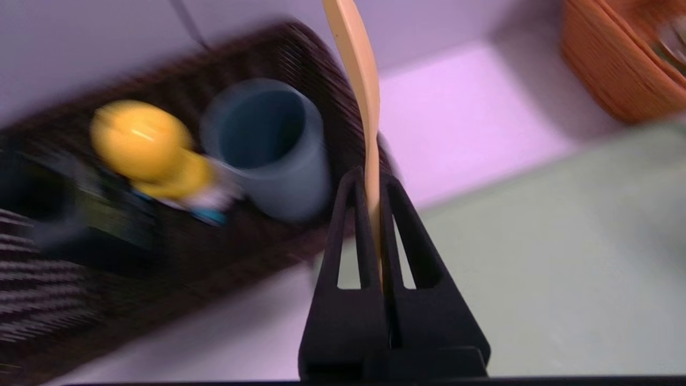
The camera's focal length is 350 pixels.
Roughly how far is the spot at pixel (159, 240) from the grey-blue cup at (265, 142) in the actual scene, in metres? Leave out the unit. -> 0.147
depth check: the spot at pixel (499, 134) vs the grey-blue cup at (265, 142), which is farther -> spot at pixel (499, 134)
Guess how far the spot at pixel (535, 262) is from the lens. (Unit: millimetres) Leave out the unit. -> 289
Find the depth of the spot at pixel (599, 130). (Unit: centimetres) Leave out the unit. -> 34.1
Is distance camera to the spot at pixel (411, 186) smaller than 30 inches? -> yes
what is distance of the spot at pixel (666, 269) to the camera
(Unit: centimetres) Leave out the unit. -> 27.8
